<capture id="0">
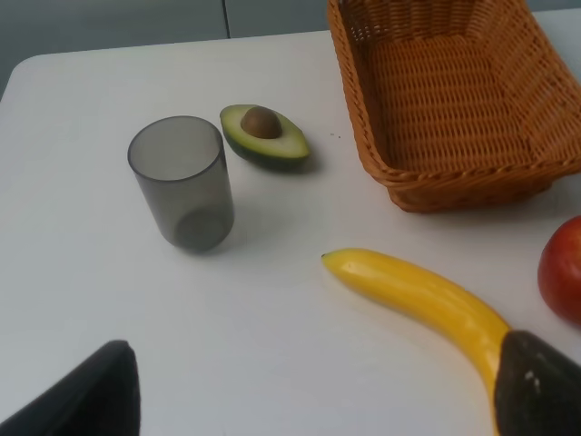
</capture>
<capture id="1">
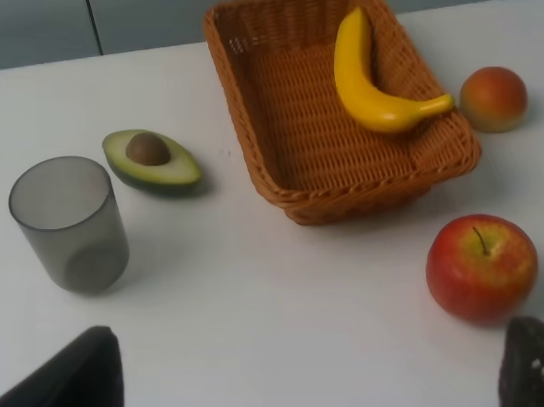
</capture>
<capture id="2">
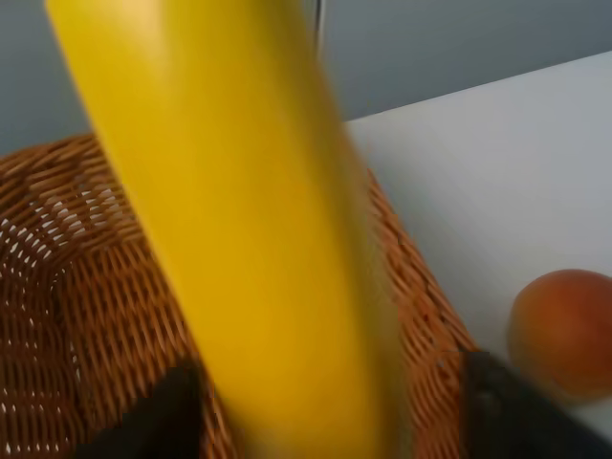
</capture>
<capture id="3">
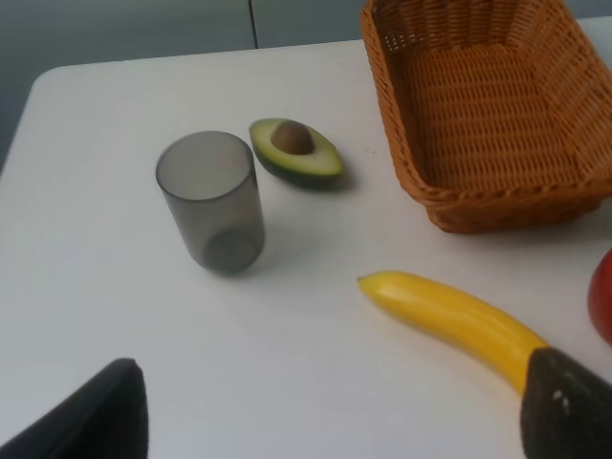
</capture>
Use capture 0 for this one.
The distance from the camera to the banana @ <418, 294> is 39.4 centimetres.
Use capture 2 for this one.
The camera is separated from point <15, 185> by 27.5 centimetres.
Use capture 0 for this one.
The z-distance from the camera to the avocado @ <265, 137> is 49.5 centimetres.
